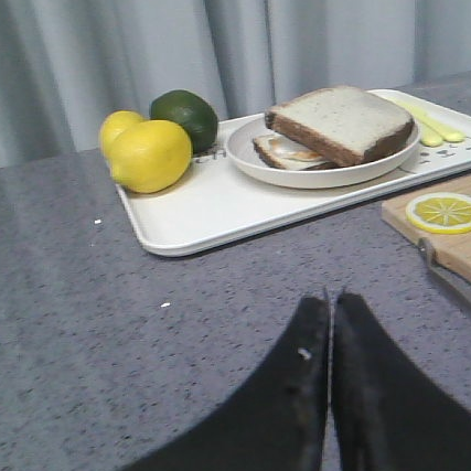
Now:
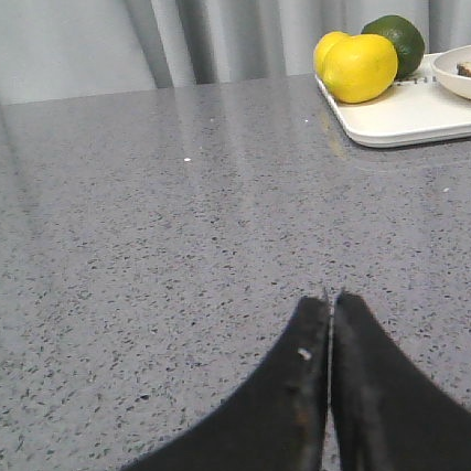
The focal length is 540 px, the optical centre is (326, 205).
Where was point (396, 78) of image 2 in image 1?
[194, 155]
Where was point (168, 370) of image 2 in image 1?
out of view
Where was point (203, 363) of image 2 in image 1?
out of view
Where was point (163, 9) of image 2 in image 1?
out of view
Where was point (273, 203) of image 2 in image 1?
[58, 357]
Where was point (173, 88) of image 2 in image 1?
out of view
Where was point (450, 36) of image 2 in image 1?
[246, 97]
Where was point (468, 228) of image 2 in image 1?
hidden
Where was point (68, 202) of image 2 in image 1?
out of view
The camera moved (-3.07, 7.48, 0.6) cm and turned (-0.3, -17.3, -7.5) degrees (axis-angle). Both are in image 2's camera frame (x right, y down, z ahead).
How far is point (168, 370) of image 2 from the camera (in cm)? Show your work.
In image 1: out of view, so can't triangulate
Estimated depth ≈ 21.8 cm
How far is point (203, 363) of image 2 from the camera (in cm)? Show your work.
In image 1: out of view, so can't triangulate
Estimated depth ≈ 22.0 cm
